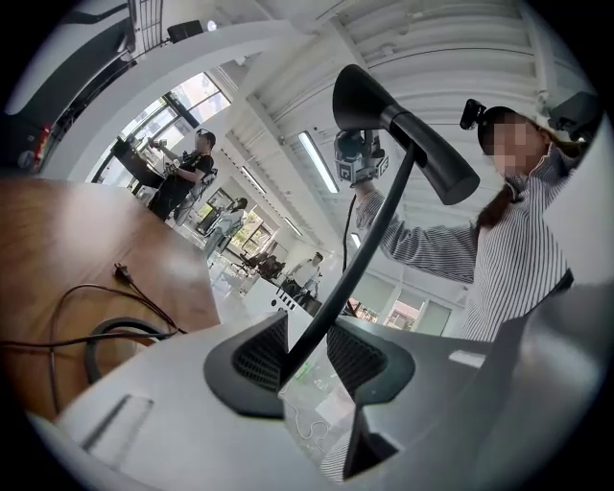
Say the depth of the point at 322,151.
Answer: 233 cm.
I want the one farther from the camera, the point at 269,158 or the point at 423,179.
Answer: The point at 269,158.
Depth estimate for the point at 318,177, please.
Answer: 303 cm.
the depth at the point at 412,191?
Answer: 184 cm.
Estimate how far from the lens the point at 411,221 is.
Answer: 232 cm.
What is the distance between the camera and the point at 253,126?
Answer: 257 cm.
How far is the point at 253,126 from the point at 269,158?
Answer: 92 cm.
